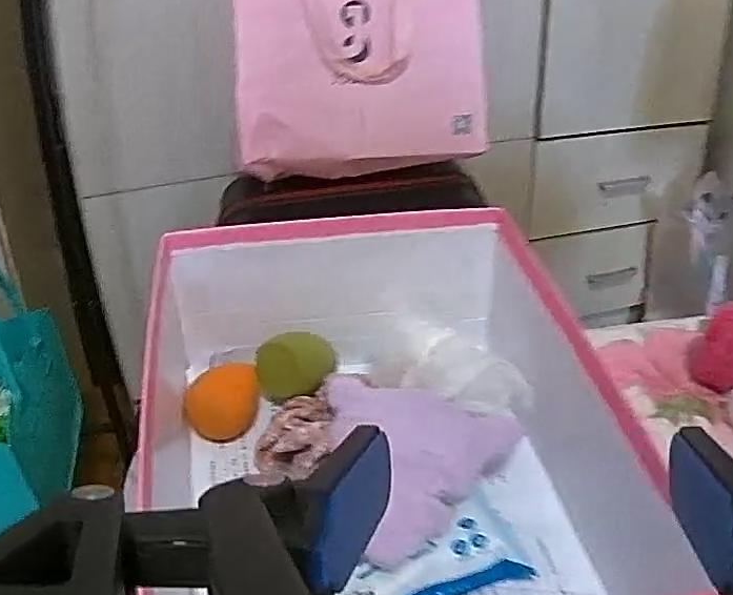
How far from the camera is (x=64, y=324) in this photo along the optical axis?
1327 millimetres

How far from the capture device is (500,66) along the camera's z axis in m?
1.110

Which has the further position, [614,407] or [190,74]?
[190,74]

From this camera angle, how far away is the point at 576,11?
1.087 meters

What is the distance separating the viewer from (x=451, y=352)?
0.437 m

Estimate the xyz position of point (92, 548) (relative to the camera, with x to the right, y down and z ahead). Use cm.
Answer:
(-3.4, 3.0, 8.7)

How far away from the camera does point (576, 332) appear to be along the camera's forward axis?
364 mm

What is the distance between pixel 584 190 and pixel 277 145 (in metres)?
0.579

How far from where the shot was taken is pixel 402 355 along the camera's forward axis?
0.449 metres

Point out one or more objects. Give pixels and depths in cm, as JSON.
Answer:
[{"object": "orange sponge", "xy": [221, 401], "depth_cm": 43.7}, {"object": "pink box", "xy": [624, 422], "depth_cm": 32.0}, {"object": "wipes pack", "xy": [434, 574], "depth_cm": 34.7}, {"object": "purple plush toy", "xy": [434, 469], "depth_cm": 36.9}, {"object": "green sponge", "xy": [294, 364], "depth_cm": 45.9}, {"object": "patterned cloth", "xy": [292, 432], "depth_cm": 40.6}]

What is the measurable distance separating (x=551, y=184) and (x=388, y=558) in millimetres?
1000

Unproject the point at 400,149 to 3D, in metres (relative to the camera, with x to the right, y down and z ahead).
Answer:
(0.040, -0.183, 0.963)

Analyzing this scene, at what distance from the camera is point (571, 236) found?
1321 mm

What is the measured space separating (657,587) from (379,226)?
0.835ft

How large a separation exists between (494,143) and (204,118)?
0.443 metres

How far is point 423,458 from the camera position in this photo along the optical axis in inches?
14.65

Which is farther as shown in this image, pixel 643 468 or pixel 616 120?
pixel 616 120
